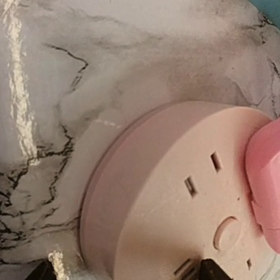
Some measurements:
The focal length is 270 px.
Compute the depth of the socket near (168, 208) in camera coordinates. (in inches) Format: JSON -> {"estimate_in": 3.2}
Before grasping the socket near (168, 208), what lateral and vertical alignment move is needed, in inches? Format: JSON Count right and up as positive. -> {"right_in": 0.5, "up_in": 1.3}
